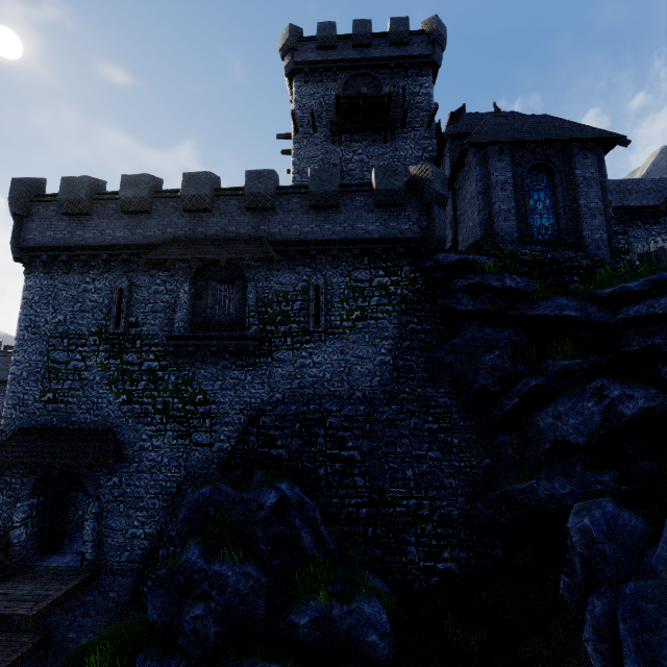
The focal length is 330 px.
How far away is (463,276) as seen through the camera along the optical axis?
44.7 feet

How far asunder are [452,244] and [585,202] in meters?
6.37

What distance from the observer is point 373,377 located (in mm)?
14562

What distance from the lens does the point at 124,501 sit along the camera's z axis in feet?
46.8

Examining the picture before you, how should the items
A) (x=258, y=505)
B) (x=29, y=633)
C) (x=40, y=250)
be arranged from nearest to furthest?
(x=258, y=505), (x=29, y=633), (x=40, y=250)

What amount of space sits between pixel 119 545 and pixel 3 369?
82.8 feet

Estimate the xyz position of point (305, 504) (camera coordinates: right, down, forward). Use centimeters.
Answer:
(-101, 626, 1218)

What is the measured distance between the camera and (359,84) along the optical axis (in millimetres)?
23672

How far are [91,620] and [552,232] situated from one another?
25798 millimetres

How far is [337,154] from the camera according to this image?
22672mm

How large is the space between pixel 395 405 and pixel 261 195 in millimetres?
11212

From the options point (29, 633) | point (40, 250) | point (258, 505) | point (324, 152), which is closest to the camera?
point (258, 505)

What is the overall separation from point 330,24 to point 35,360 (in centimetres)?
2772

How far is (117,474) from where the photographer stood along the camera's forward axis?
1447 centimetres

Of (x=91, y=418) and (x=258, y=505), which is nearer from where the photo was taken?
(x=258, y=505)

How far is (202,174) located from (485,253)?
13.4m

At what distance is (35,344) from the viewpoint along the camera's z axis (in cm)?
1567

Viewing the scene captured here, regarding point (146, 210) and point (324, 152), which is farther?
point (324, 152)

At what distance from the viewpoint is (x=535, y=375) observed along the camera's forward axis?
39.2 ft

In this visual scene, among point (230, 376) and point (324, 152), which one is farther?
point (324, 152)

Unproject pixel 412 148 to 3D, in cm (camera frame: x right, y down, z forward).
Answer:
(529, -1245, 2244)

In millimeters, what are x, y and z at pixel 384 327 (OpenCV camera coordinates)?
(2258, -256, 14898)

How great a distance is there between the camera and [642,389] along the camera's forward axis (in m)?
10.1
